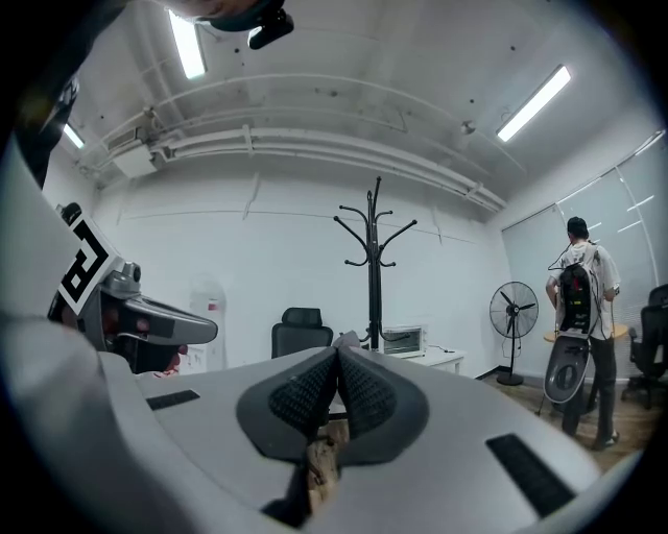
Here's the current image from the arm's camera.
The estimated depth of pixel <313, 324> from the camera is 1.32 m.
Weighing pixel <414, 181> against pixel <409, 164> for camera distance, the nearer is pixel <409, 164>.
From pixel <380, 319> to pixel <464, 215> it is 2.91 m.
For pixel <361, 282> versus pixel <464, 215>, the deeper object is pixel <464, 215>.
